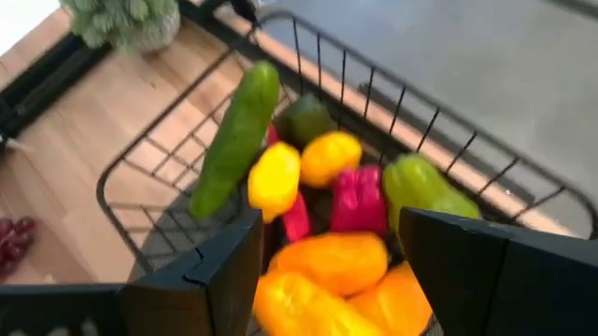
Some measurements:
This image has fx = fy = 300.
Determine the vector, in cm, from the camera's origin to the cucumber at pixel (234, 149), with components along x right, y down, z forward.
(-6.5, -1.7, 28.0)
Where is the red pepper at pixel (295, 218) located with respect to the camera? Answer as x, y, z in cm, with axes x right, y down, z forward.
(-0.9, 4.9, 29.8)
